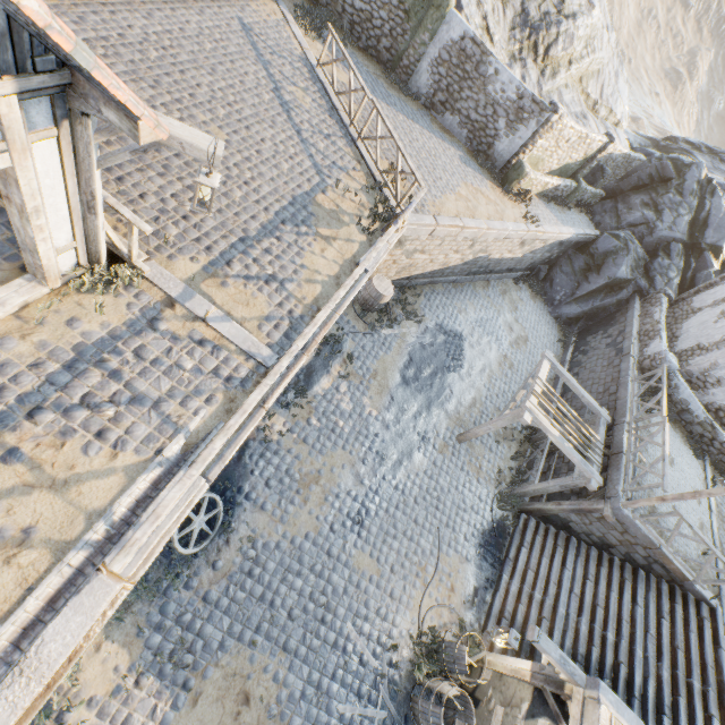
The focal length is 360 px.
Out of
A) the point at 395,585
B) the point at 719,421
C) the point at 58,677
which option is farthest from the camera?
the point at 719,421

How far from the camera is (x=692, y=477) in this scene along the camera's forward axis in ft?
42.5

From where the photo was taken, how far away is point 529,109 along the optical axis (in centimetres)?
1475

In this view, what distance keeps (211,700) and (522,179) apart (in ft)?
64.7

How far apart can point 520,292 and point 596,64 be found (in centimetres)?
1586

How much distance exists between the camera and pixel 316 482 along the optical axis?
376 inches

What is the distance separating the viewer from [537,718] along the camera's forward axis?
7539 mm

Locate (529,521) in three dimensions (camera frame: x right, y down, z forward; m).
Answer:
(5.61, 5.34, 12.16)

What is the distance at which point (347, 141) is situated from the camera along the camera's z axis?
11.6 m

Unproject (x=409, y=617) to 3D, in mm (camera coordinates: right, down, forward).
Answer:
(1186, 6447, 9148)

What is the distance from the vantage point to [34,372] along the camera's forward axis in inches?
192

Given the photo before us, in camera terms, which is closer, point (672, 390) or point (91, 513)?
point (91, 513)

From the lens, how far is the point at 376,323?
1330cm

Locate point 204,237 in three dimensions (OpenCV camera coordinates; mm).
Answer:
(-3150, -2495, 7227)

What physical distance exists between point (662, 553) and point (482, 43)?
18.5m

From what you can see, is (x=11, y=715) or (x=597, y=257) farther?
(x=597, y=257)

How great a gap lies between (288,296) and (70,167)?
3917mm

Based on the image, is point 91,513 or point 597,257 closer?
point 91,513

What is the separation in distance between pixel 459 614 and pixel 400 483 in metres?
3.68

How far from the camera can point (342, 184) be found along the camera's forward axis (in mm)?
10406

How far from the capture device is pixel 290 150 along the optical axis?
9906 mm

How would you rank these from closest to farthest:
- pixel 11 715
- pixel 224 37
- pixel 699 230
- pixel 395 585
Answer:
pixel 11 715 → pixel 395 585 → pixel 224 37 → pixel 699 230

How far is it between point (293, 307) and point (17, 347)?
4.29m
